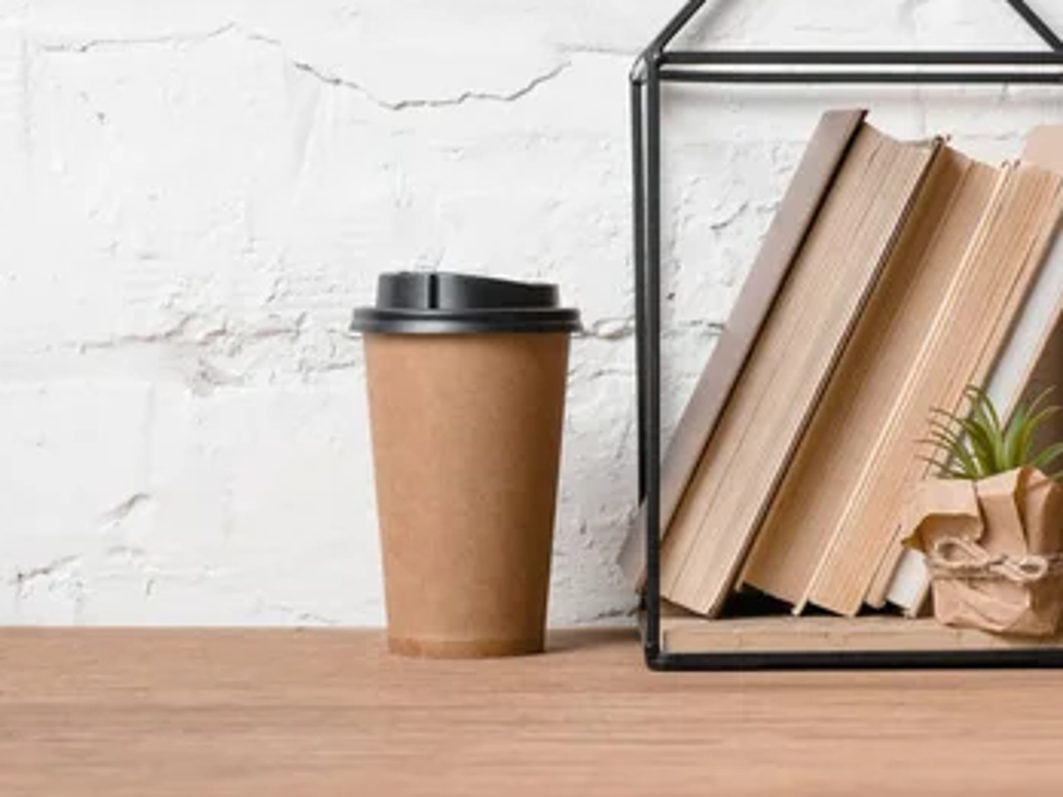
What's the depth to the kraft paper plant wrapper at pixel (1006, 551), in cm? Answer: 99.4
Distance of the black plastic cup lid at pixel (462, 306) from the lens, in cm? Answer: 101.4
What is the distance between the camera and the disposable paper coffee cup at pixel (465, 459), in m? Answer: 1.015
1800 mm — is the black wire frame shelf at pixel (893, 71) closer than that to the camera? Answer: yes
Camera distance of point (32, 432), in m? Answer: 1.135
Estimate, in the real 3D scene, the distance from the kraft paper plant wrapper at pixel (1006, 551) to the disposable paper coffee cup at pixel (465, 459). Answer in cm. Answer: 19.2
